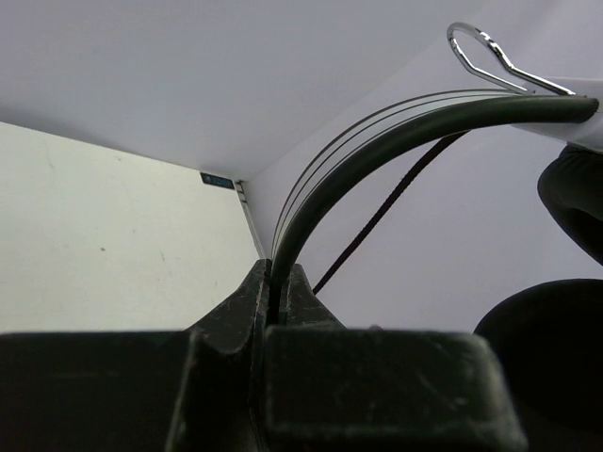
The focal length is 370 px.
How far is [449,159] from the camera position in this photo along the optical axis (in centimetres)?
74.7

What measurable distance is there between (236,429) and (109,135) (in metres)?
0.734

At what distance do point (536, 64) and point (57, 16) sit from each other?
77.1cm

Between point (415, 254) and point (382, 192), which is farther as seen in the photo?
point (382, 192)

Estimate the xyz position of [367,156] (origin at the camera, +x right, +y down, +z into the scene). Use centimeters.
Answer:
(2.1, -2.1, 10.5)

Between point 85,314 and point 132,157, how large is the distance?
1.117 ft

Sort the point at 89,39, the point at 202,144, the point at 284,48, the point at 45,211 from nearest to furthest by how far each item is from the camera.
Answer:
the point at 89,39 < the point at 45,211 < the point at 284,48 < the point at 202,144

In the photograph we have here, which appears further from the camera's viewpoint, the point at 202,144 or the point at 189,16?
the point at 202,144

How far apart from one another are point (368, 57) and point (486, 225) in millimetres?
403

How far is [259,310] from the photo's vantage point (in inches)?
3.80

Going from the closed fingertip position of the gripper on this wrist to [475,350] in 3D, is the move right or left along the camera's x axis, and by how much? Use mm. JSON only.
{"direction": "right", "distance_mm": 22}

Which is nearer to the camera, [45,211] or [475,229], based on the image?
[45,211]

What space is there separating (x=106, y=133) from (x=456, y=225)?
2.270ft

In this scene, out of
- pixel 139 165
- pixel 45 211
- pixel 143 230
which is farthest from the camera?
pixel 139 165

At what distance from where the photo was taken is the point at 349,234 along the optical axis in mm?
862

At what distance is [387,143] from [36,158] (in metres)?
0.657

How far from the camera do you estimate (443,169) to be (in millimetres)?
753

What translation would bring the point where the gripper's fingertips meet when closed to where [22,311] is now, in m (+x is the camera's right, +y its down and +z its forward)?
(-0.348, 0.089, 0.325)

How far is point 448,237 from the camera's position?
74.1cm

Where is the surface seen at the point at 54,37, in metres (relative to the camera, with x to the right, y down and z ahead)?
(-0.319, -0.255, 0.485)

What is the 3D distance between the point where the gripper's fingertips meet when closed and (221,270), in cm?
66.2

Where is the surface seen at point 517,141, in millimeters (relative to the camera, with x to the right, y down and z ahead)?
(415, -163, 680)

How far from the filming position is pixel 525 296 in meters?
0.175

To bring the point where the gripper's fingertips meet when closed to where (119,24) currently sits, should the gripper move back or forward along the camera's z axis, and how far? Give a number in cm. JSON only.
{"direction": "forward", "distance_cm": 34.9}

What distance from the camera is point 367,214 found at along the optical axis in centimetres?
84.0

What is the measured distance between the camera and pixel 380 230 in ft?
2.695

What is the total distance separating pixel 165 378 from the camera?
0.123ft
